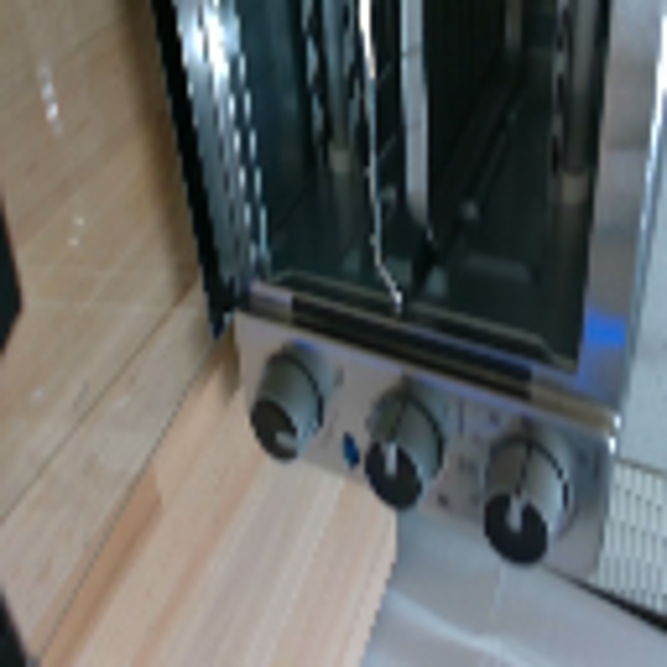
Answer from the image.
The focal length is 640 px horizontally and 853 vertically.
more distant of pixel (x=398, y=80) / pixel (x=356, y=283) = pixel (x=356, y=283)
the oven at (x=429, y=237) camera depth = 33.3 cm
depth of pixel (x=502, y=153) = 39.4 cm
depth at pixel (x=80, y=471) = 28.6 cm
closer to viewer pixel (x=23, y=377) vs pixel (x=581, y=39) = pixel (x=23, y=377)
